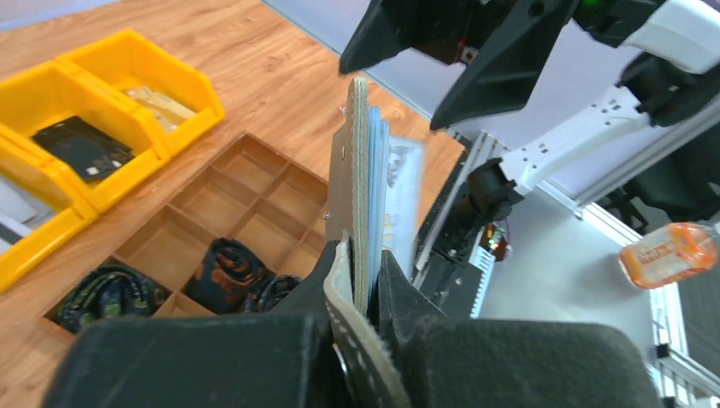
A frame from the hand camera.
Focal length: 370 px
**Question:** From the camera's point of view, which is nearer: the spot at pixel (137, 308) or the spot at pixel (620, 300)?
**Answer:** The spot at pixel (137, 308)

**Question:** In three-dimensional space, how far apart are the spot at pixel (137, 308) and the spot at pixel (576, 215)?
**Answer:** 0.89 meters

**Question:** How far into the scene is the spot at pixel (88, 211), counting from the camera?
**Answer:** 0.42 meters

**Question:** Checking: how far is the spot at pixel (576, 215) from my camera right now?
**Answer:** 0.87 meters

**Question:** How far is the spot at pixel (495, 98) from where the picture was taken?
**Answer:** 0.23 meters

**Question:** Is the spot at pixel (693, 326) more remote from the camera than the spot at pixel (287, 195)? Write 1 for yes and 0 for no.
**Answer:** 1

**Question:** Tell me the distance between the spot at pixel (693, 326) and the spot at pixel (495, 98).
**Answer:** 0.98 meters

